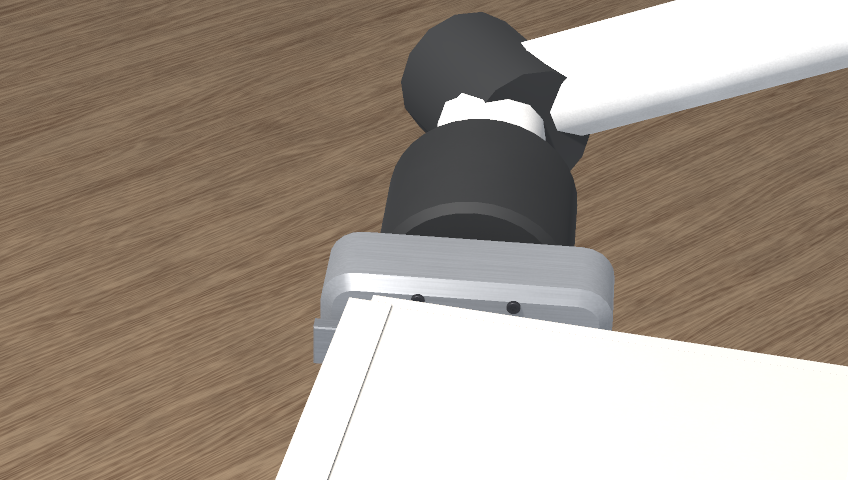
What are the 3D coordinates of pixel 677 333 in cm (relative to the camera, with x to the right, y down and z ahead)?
(29.5, 10.9, 262.0)

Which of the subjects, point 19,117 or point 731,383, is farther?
point 19,117

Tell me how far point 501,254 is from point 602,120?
5.25 inches

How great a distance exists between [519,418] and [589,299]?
340mm

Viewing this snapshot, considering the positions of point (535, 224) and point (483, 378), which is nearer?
point (483, 378)

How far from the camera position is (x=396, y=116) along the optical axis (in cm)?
308.1

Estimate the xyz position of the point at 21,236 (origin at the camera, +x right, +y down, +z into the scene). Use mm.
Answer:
(-484, -4, 2704)

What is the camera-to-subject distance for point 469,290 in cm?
79.5

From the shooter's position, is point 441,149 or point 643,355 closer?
point 643,355

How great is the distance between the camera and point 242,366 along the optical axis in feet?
8.148

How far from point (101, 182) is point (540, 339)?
2400mm

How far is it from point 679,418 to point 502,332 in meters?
0.046

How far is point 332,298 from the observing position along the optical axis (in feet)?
2.628

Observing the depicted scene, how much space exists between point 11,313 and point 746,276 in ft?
2.914

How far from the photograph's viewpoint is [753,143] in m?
3.092

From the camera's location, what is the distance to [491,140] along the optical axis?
85.3 cm

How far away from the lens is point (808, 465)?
449mm

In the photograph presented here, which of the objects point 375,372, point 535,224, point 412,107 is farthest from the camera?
point 412,107

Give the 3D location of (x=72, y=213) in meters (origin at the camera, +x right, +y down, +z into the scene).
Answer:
(-0.432, -0.033, 2.765)

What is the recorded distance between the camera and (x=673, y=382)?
1.552ft

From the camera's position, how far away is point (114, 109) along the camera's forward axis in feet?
9.948

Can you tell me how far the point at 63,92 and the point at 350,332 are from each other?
2640 millimetres

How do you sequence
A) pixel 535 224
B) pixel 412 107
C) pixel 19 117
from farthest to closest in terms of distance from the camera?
pixel 19 117
pixel 412 107
pixel 535 224
